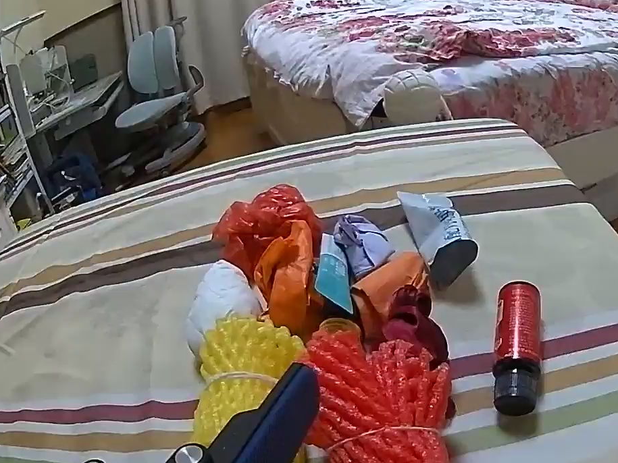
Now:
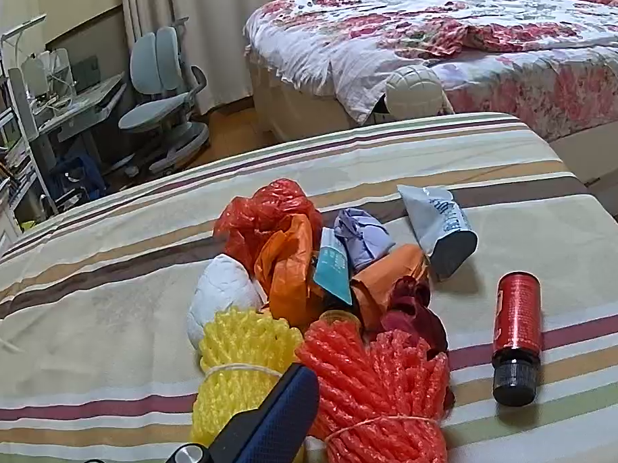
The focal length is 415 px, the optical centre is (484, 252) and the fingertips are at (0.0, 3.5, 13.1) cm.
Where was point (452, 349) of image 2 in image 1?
[453, 358]
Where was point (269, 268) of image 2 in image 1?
[269, 275]
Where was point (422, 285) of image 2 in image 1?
[423, 294]
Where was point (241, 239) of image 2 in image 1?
[240, 245]
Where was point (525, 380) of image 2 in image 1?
[525, 390]
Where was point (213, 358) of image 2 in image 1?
[213, 366]
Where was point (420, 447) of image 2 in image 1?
[423, 457]
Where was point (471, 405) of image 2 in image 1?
[471, 413]
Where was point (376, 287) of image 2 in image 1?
[377, 295]
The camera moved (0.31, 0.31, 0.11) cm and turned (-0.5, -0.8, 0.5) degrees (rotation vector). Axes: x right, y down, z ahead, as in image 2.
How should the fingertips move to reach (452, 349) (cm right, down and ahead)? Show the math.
In image 1: (453, 358)
Lens distortion: small
Without the rotation = (453, 358) rotated by (0.5, 0.8, -0.5) degrees = (460, 354)
Shift in x = 460 − 452 = 8 px, too small to triangulate
Depth by eye ≈ 20.7 cm
Right of the camera = (x − centre x) × depth ÷ focal length = (452 − 484) × 20.7 ÷ 415 = -1.6 cm
Down from the camera = (y − centre y) × depth ÷ focal length = (349 − 252) × 20.7 ÷ 415 = 4.8 cm
From the fingertips = (right, down, depth) − fingertips = (-1.6, 4.8, 20.7) − (0.0, 3.5, 13.1) = (-1.6, 1.3, 7.6) cm
Between the fingers? no
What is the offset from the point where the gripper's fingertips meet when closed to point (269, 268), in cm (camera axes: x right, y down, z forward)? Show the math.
In image 1: (269, 275)
Lens distortion: too large to triangulate
Depth by eye ≈ 20.8 cm
Right of the camera ≈ -11.9 cm
Down from the camera ≈ 0.9 cm
From the fingertips = (right, down, depth) − fingertips = (-11.9, 0.9, 20.8) − (0.0, 3.5, 13.1) = (-11.9, -2.6, 7.7) cm
Between the fingers? no
